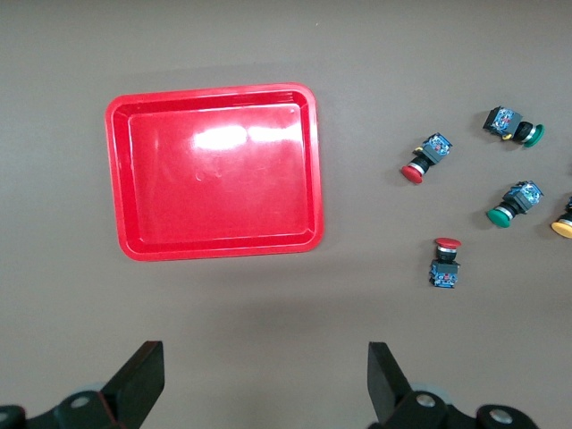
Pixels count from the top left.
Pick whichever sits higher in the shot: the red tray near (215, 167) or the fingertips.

In the shot, the red tray near (215, 167) appears higher than the fingertips.

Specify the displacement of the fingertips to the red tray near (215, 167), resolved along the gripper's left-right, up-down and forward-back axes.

To get to the red tray near (215, 167): 110 mm to the left, 110 mm up and 415 mm forward.

